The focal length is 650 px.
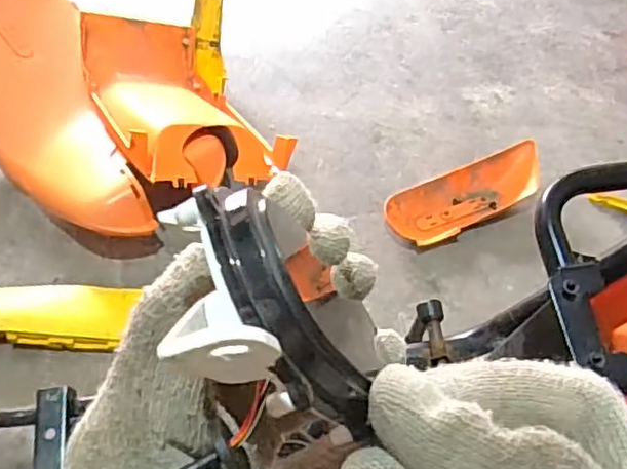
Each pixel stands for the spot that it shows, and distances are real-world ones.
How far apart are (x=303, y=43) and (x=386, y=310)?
74.2cm

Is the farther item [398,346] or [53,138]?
[53,138]

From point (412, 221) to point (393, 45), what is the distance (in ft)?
1.824

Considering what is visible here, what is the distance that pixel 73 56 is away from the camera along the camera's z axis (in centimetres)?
127.8

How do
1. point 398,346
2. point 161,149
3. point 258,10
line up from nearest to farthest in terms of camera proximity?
point 398,346, point 161,149, point 258,10

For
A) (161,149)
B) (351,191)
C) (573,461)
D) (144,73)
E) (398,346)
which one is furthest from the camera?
(144,73)

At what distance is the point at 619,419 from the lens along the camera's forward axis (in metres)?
0.170

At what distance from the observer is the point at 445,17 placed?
1.611 metres

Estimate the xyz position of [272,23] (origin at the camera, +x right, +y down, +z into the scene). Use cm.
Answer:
(-9.6, -50.0, 153.9)

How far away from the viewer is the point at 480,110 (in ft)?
4.525

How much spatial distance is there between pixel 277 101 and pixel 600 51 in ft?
2.644

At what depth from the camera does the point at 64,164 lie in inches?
48.11

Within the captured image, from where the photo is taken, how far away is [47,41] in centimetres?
127.3

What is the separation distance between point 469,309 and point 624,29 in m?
0.992

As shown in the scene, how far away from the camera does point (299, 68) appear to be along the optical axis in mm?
1459

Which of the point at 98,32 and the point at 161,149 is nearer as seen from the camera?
the point at 161,149

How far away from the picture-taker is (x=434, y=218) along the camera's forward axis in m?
1.159

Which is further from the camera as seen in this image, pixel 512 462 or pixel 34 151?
pixel 34 151

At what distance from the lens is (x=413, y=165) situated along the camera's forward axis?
1.274 metres

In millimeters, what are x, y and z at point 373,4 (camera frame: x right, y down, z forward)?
(149, -577, 1610)

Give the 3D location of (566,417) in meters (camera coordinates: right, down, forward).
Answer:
(0.067, 0.048, 0.170)

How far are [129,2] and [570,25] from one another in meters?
1.085

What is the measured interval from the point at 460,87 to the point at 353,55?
259mm
